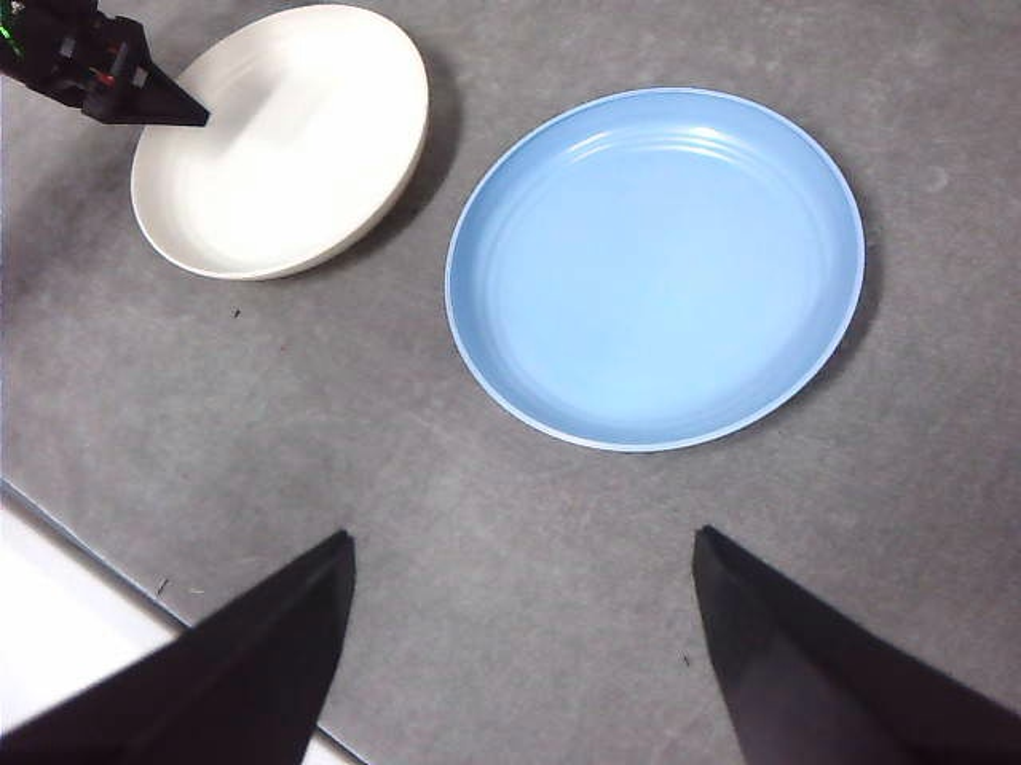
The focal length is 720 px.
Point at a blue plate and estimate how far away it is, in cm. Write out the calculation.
Pixel: (658, 258)
Edges: (447, 269), (863, 269)
Size in the image = 863 − 447 = 416 px
Actual size ≈ 19.8 cm
Depth = focal length × actual size ÷ size in the image = 720 × 19.8 ÷ 416 = 34.3 cm
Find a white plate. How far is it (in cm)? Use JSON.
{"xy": [313, 91], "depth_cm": 47.6}
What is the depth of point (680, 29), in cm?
43.0
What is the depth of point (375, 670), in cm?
33.4
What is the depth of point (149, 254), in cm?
47.1
